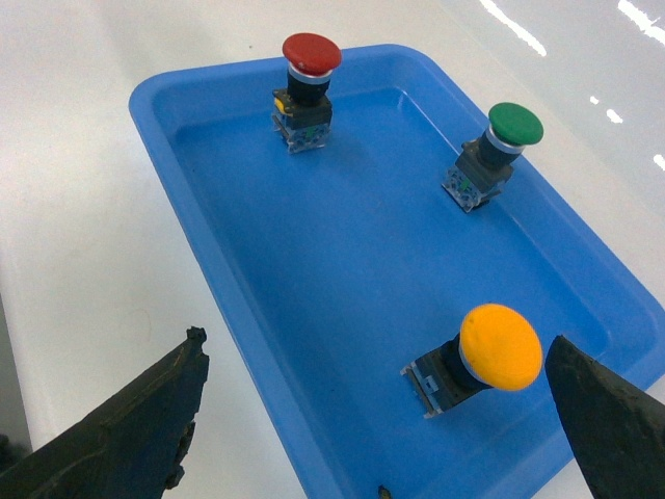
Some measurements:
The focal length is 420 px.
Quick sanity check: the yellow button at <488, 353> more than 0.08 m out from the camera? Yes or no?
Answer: yes
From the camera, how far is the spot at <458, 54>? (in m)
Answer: 0.460 m
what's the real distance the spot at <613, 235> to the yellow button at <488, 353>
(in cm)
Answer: 25.9 cm
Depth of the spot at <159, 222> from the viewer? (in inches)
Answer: 10.1 in
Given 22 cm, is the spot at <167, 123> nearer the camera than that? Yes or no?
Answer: no
